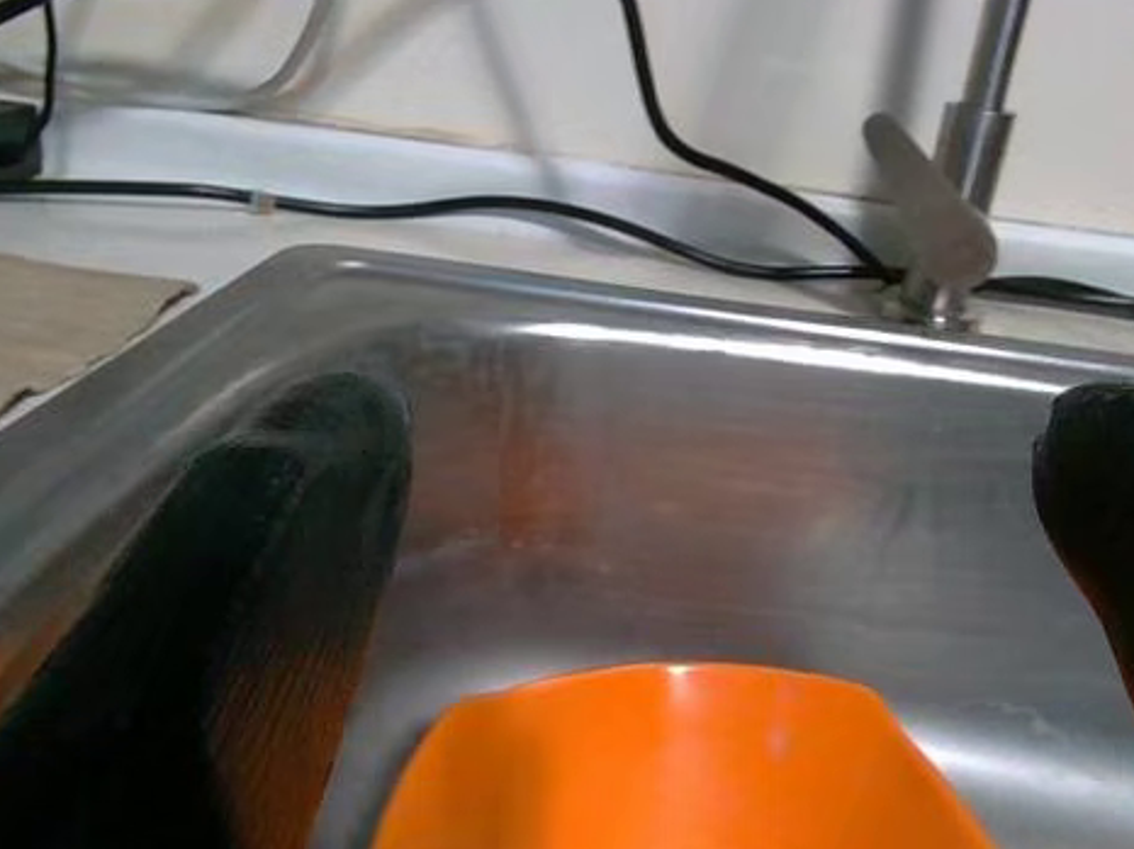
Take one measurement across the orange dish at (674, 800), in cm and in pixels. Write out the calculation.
Actual size: about 18.3 cm
Edge pixels: (390, 800), (960, 800)
Size in the image = 960 - 390 = 570 px
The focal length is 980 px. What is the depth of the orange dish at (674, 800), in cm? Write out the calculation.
Depth = focal length * actual size / size in the image = 980 * 18.3 / 570 = 31.5 cm
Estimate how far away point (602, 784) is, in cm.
33.3
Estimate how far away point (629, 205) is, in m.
0.459
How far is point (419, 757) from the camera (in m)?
0.310
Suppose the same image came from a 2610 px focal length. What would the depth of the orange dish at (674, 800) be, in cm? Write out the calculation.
Depth = focal length * actual size / size in the image = 2610 * 18.3 / 570 = 83.8 cm
